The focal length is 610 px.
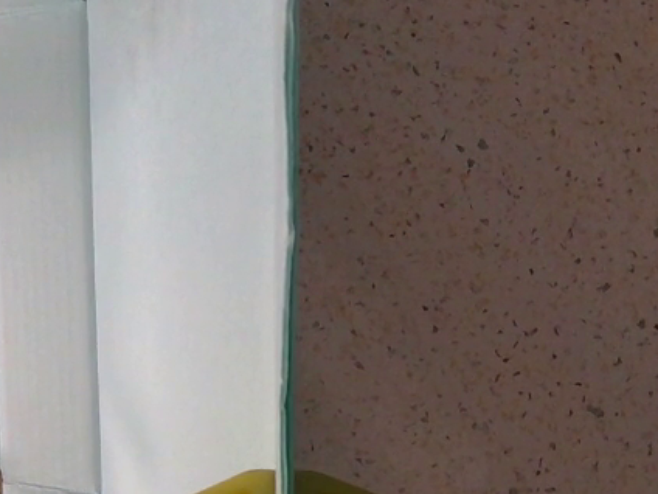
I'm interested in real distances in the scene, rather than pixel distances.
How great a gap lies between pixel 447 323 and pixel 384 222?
4.4 centimetres

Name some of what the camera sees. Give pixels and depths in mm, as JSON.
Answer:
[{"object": "pale-blue paper box", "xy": [183, 208], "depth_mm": 130}]

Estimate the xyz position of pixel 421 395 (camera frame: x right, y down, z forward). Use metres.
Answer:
(0.033, 0.054, 0.221)

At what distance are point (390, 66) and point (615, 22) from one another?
0.10 metres

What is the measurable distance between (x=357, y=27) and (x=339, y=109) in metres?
0.03

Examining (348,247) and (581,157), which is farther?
(581,157)

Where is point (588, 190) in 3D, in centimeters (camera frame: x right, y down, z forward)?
(10.0, -2.2, 24.5)

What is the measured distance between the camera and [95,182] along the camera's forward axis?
7.09 inches

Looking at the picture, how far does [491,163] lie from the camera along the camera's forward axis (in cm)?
23.8

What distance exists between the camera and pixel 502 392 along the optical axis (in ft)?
0.75

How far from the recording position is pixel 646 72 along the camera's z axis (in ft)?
0.84

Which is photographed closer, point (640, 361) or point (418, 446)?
point (418, 446)

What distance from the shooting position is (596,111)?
0.25 m

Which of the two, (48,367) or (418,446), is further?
(418,446)

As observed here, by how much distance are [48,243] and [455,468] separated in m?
0.16

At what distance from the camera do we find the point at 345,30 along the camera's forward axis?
0.23 meters

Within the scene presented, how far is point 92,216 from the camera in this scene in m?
0.18

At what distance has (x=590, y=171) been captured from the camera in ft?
0.81
